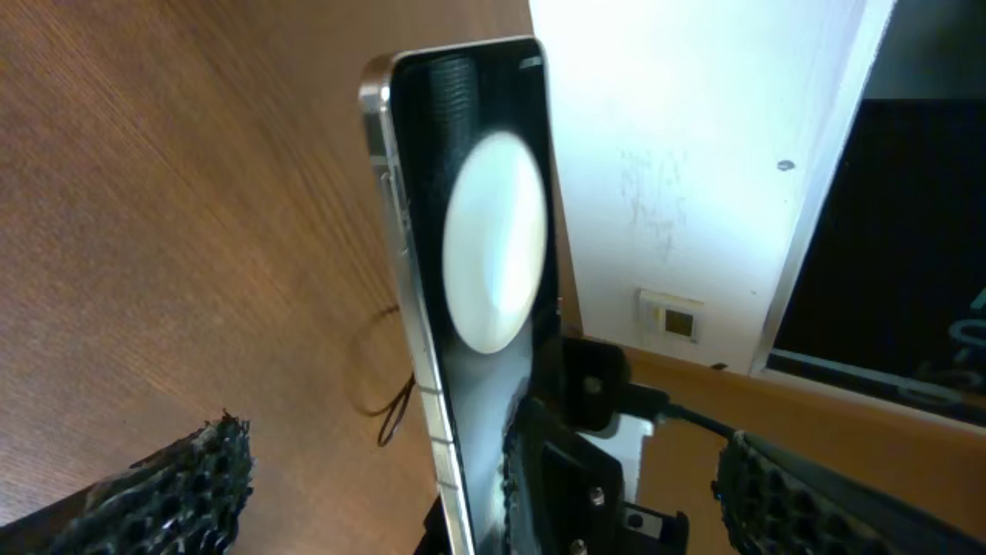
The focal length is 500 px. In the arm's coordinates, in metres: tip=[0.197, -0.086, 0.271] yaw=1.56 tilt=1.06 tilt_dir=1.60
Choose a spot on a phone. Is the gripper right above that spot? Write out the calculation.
Phone: at (453, 100)
Going straight down, the gripper lands: left of the picture
Gap right in the picture ≈ 0.030 m
Gap up in the picture ≈ 0.060 m
Picture right, in the arm's axes = (cos(yaw), sin(yaw)) = (cos(1.56), sin(1.56)) = (0.011, 1.000)
Picture up, in the arm's axes = (-sin(yaw), cos(yaw)) = (-1.000, 0.011)
Move = gap right · picture right + gap up · picture up = 0.030 · (0.011, 1.000) + 0.060 · (-1.000, 0.011) = (-0.060, 0.031) m
Target = tip + move = (0.197, -0.086) + (-0.060, 0.031) = (0.137, -0.055) m
Distance to move = √((-0.060)² + 0.031²) = 0.068 m
Lined up (within 0.02 m)? 0.068 ≥ 0.02, so no
